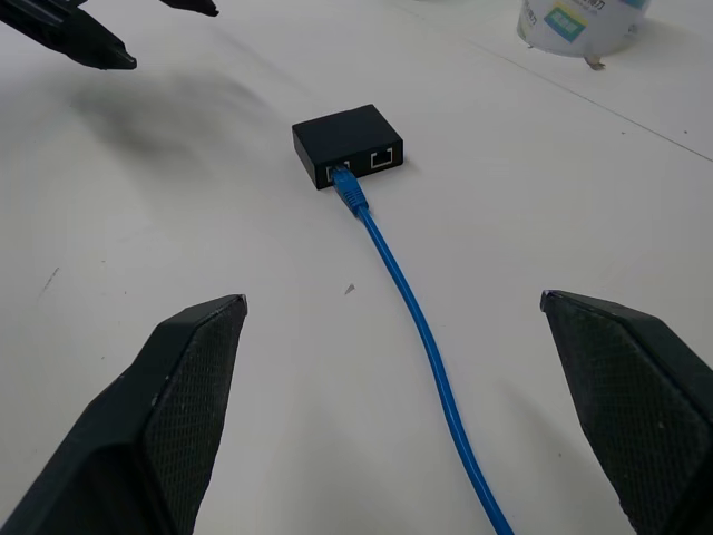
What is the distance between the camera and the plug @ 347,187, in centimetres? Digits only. 23.3
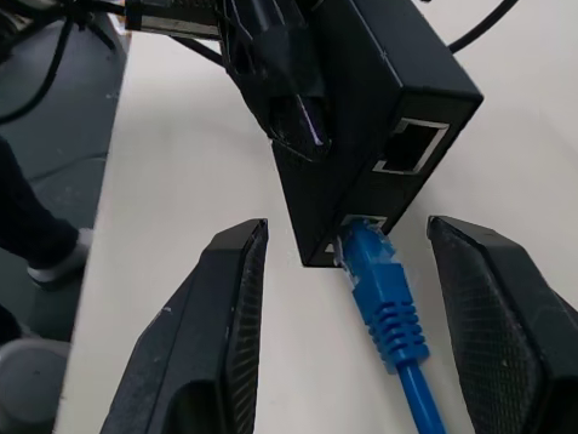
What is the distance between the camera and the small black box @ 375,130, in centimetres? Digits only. 10.0
